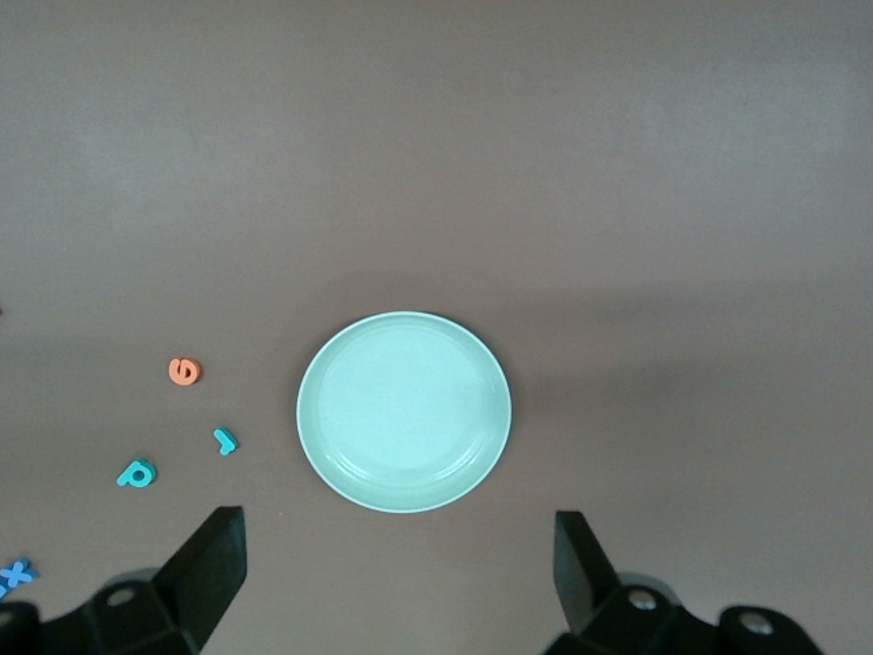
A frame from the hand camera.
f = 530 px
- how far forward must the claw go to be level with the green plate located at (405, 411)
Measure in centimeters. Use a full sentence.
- Measured along the approach axis, the fingertips are short of the green plate located at (405, 411) by 34.2 centimeters.
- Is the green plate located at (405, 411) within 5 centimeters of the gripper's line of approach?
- No.
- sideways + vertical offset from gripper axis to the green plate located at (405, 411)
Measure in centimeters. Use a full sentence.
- The alignment correction needed for the green plate located at (405, 411) in gripper coordinates is 1.9 centimeters left and 5.9 centimeters down.
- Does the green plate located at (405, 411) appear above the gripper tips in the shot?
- Yes.
